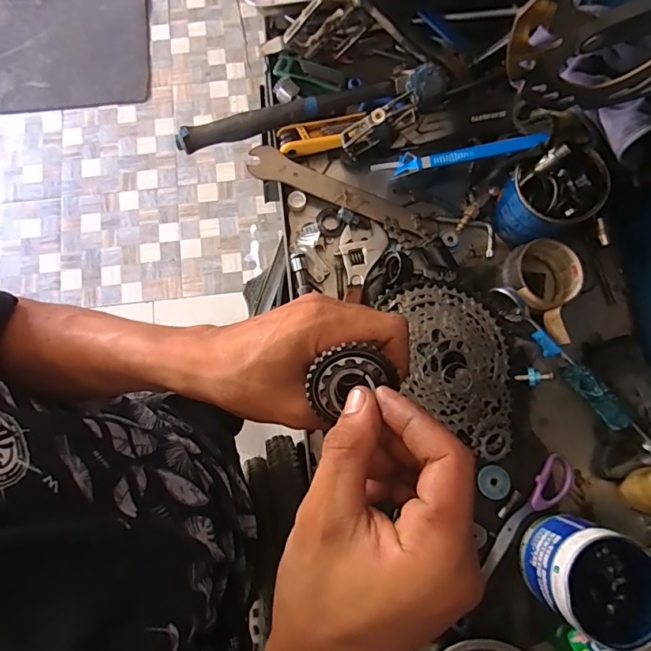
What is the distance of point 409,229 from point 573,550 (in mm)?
394

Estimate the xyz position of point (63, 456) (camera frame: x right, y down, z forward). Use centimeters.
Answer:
(-16.6, 8.3, 28.0)

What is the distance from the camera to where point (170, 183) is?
4.976 feet

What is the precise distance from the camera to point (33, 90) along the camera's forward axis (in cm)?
153.4

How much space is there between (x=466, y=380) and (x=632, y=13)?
0.410 meters

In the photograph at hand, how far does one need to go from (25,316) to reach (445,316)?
1.408 ft

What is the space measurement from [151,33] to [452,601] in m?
1.954

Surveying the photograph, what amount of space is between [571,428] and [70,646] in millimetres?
551

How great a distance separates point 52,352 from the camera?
311mm

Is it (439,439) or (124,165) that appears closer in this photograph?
(439,439)

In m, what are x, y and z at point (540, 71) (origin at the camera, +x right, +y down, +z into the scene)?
(0.086, -0.102, 0.186)

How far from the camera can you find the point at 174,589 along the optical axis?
29.8 centimetres

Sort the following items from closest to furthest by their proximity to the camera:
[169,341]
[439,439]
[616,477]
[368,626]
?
[368,626], [439,439], [169,341], [616,477]

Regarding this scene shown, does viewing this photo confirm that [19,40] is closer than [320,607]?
No

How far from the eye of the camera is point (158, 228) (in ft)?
4.870

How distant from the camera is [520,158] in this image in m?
0.528

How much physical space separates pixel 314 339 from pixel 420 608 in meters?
0.129

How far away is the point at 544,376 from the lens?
0.557m

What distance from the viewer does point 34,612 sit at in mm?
204

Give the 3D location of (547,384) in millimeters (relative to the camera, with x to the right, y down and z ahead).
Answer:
(273, 73, 573)

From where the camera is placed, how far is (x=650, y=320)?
565 mm

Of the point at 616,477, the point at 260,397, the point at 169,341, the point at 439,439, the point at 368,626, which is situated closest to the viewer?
the point at 368,626

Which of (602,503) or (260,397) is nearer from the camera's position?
(260,397)
